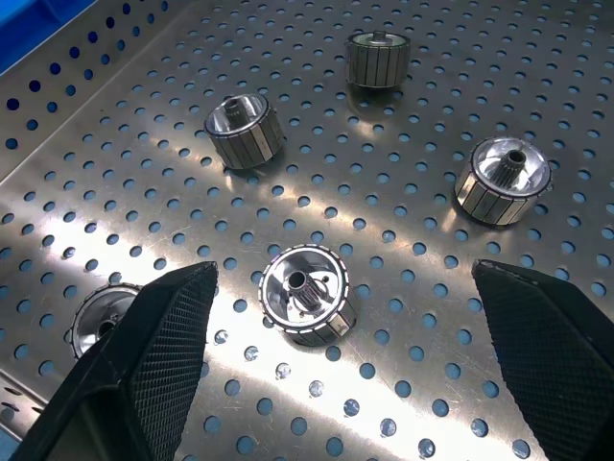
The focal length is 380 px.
**The metal roller @ (504,178) width, in mm?**
34 mm.

**What's the minimum gripper opening that fits around the small shiny silver roller @ (376,55), in mm?**
36 mm.

